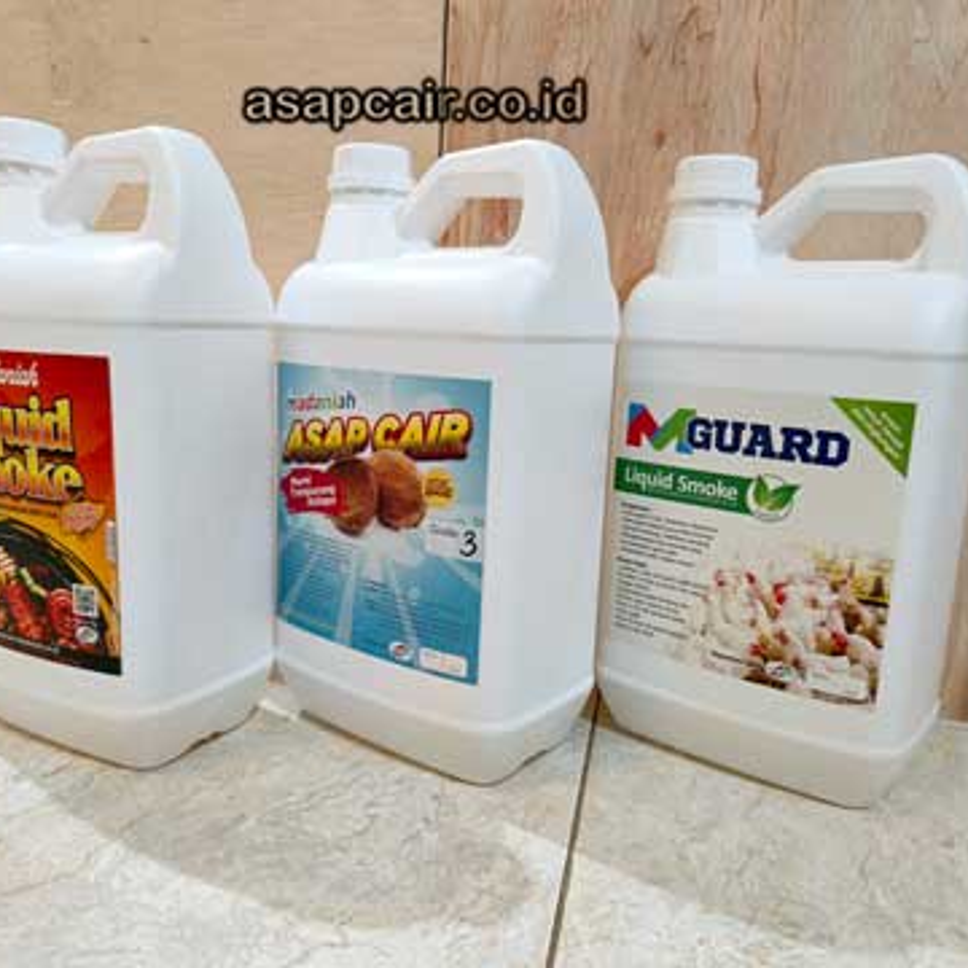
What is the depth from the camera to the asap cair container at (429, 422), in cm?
50.1
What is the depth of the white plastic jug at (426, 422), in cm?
50.1
